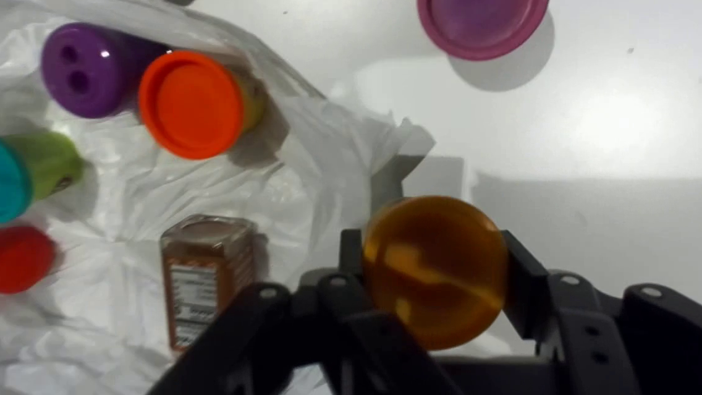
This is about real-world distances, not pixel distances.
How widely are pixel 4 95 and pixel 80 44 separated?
0.292ft

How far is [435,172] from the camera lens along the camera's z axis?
258 mm

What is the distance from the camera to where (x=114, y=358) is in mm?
314

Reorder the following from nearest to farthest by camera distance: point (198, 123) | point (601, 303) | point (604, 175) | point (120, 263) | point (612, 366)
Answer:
point (612, 366)
point (601, 303)
point (198, 123)
point (604, 175)
point (120, 263)

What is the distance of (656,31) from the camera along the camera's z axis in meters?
0.220

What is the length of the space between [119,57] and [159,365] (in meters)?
0.206

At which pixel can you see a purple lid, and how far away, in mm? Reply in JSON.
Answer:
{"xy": [86, 72], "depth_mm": 214}

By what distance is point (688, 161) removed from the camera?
233 millimetres

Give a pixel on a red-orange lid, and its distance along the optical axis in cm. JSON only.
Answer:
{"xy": [194, 106], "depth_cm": 21.6}

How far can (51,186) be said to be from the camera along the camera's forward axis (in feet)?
0.885

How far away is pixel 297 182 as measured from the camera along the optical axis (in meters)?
0.270

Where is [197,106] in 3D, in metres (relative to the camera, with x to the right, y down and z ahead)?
(-0.074, -0.044, 0.216)

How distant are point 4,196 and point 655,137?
13.78 inches

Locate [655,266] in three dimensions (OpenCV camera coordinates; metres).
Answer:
(0.166, 0.038, 0.250)

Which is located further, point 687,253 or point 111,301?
point 111,301

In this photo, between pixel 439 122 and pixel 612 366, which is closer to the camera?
pixel 612 366

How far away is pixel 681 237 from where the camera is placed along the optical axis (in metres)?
0.243

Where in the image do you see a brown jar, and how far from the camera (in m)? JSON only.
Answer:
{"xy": [206, 279], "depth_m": 0.251}

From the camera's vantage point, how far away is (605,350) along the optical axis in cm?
9.1

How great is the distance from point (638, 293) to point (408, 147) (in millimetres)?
154
